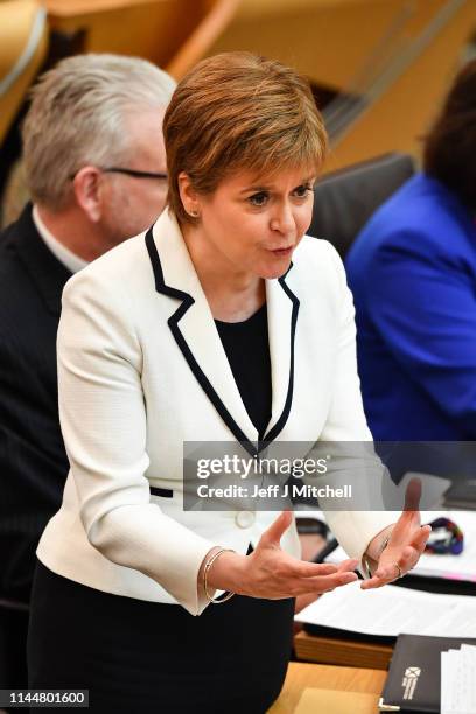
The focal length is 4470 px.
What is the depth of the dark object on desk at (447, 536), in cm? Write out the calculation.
Edge pixels: (444, 516), (444, 555)
Physical span ≈ 4.4 cm
Apparent span = 555 − 516 = 39 px
Depth = focal length × physical span ÷ apparent span = 4470 × 4.4 ÷ 39 = 504.3 cm
